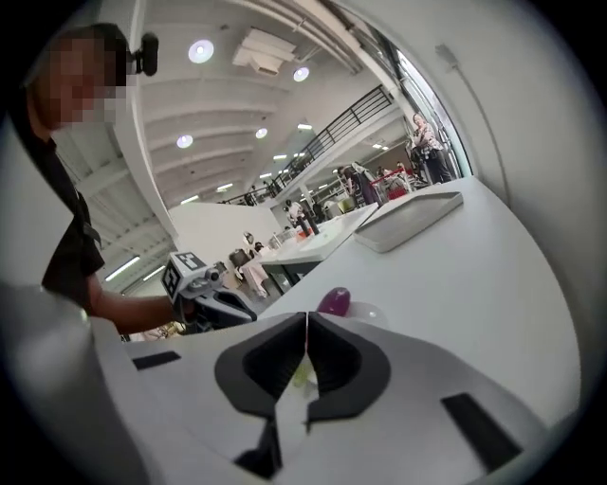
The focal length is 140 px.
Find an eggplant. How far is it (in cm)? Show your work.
Position in the image: (334, 301)
Endpoints: (323, 297), (350, 303)
Apparent span = √((350 − 323)² + (303 − 297)²) = 28 px
Actual span ≈ 4.8 cm
Distance from the camera = focal length × actual span / apparent span = 140 × 4.8 / 28 = 24.0 cm
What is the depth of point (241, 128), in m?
3.987
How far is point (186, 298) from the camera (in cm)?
18.2
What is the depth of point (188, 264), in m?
0.215
